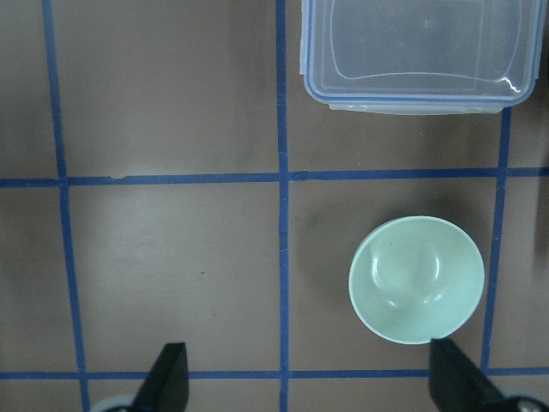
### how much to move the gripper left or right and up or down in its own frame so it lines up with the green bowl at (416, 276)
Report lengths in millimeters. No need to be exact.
145 mm to the right, then 54 mm down

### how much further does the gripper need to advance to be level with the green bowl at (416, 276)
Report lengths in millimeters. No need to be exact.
286 mm

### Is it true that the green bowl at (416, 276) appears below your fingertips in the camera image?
no

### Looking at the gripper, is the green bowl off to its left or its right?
right

